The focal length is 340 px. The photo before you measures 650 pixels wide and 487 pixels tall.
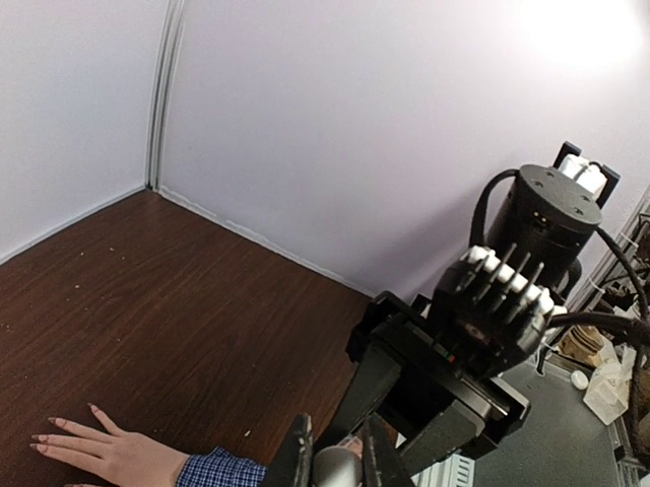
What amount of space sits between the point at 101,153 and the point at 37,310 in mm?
372

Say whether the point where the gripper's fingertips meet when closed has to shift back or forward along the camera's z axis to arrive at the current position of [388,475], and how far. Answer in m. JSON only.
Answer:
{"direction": "back", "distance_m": 0.031}

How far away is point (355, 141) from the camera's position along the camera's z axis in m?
0.60

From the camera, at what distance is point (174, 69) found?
25.40 inches

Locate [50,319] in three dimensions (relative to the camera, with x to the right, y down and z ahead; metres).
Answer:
(-0.420, 0.097, 0.381)

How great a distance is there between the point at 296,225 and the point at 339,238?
0.321 feet

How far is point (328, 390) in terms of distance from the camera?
1.520 ft

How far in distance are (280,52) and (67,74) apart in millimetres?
407

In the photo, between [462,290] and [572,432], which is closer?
[462,290]

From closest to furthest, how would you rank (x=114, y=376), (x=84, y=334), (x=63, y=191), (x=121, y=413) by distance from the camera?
(x=121, y=413) → (x=114, y=376) → (x=84, y=334) → (x=63, y=191)

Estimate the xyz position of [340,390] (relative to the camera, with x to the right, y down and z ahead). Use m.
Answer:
(0.009, 0.197, 0.469)

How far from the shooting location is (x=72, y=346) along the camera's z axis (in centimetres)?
36.6

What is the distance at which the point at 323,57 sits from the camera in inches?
21.68

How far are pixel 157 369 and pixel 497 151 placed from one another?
0.62 metres

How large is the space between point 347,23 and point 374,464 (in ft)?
2.08

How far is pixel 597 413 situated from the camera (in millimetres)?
537

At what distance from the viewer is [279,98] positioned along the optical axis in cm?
60.9

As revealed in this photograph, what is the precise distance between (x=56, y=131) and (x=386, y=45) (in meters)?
0.62

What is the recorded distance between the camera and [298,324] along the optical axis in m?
0.55

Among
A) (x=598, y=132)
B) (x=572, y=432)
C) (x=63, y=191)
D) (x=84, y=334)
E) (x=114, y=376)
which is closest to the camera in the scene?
(x=114, y=376)

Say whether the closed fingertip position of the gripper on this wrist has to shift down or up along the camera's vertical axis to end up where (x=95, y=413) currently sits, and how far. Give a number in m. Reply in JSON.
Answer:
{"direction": "down", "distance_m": 0.133}

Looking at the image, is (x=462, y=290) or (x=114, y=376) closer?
(x=462, y=290)

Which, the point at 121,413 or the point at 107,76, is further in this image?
the point at 107,76

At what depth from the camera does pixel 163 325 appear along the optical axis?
458mm

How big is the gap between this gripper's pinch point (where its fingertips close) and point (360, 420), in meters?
0.05

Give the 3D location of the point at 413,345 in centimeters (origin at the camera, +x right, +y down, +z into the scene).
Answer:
(3.7, 4.3, 15.4)

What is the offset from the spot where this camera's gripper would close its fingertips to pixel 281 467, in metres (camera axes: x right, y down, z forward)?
(-0.013, -0.006, -0.028)
